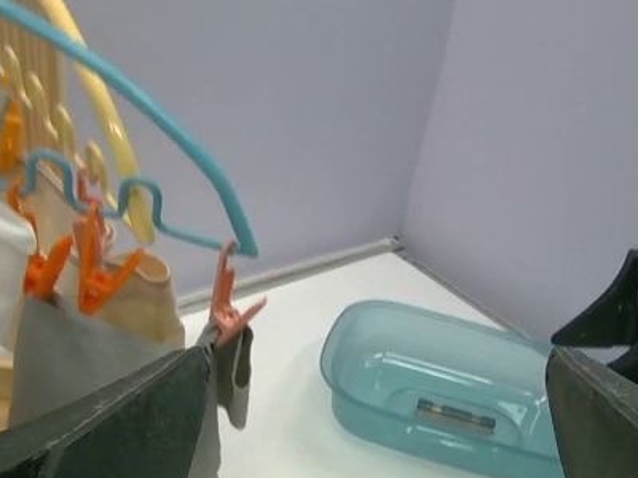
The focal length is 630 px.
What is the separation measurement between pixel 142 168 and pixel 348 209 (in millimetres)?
392

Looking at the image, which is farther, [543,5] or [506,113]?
[506,113]

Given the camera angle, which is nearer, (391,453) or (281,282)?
(391,453)

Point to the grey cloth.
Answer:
(93,376)

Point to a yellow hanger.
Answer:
(102, 104)

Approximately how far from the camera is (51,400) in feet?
1.345

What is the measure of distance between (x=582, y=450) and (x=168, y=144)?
76.8cm

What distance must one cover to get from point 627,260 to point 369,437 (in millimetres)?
338

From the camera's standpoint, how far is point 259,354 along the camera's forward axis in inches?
33.52

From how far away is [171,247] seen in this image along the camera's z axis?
90.8cm

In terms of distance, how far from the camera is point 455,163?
1088mm

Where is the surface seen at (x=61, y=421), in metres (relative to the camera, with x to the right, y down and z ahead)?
(-0.040, 0.029, 0.101)

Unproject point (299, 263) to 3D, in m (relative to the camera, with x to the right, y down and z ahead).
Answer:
(-0.031, 0.043, 1.068)

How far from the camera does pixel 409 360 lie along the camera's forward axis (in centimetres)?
86.0

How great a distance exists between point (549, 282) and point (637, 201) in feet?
0.665

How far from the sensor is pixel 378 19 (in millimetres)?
934

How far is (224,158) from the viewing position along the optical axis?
2.921 ft

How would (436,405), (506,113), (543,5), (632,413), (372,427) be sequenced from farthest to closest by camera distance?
(506,113) > (543,5) > (436,405) > (372,427) > (632,413)

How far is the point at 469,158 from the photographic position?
1.060m
